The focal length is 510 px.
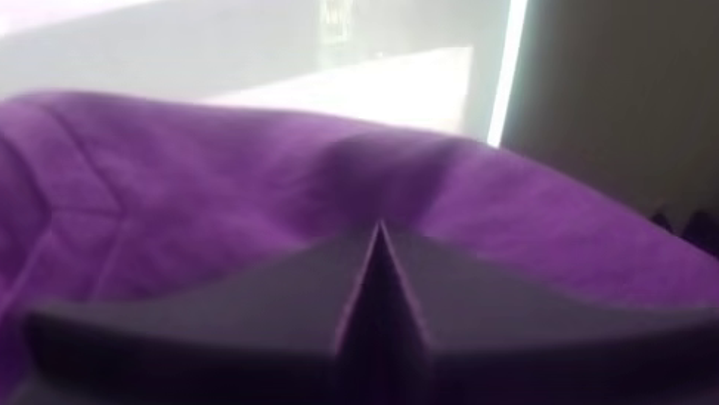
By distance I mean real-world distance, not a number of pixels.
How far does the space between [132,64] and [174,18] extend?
1.99 inches

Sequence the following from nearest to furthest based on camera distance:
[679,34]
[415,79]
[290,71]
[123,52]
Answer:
1. [123,52]
2. [290,71]
3. [415,79]
4. [679,34]

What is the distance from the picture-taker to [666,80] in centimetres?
69.9

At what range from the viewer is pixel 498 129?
591mm

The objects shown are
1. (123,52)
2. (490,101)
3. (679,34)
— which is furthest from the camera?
(679,34)

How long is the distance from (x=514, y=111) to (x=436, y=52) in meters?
0.16

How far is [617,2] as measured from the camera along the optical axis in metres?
0.54

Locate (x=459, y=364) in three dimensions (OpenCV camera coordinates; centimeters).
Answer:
(0.8, 1.3, 4.0)

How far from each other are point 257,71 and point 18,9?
0.21 m

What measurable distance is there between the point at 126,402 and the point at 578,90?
673 millimetres

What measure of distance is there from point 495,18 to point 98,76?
1.256ft

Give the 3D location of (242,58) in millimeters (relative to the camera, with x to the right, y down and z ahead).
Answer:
(-98, -116, 400)

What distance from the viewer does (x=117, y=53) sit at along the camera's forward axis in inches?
13.78

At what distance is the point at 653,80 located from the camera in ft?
2.24

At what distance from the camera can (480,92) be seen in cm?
54.2

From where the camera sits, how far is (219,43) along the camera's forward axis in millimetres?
383

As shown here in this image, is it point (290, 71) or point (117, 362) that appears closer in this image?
point (117, 362)

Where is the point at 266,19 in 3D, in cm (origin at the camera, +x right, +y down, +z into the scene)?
(-7.7, -14.5, 38.7)

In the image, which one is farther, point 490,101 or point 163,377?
point 490,101

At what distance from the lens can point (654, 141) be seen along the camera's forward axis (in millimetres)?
803

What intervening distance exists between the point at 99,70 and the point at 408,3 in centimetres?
27.4

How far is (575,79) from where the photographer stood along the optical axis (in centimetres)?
59.7

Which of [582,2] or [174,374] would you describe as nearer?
[174,374]
